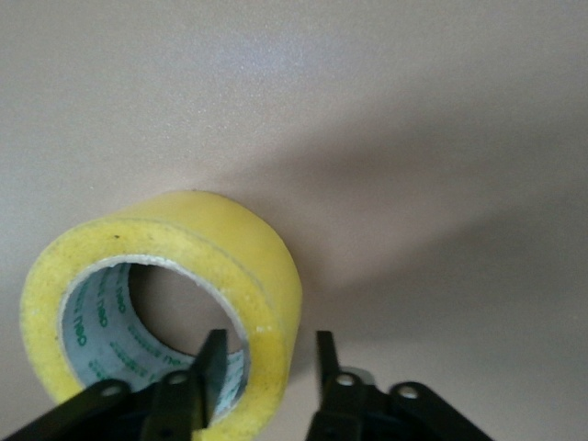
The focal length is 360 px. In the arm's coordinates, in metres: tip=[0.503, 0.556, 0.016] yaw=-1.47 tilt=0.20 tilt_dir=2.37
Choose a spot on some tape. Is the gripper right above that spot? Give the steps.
Tape: pixel (84, 334)
Spot straight below the gripper: (272, 351)
Gap right in the picture ≈ -0.081 m
Gap up in the picture ≈ 0.012 m
Picture right, in the arm's axes = (cos(yaw), sin(yaw)) = (cos(-1.47), sin(-1.47)) = (0.101, -0.995)
Picture up, in the arm's axes = (-sin(yaw), cos(yaw)) = (0.995, 0.101)
Move = gap right · picture right + gap up · picture up = -0.081 · (0.101, -0.995) + 0.012 · (0.995, 0.101) = (0.004, 0.082) m
New position = tip + move = (0.503, 0.556) + (0.004, 0.082) = (0.507, 0.638) m
Length of the move = √(0.004² + 0.082²) = 0.082 m
Lined up (within 0.02 m)? 0.082 ≥ 0.02, so no
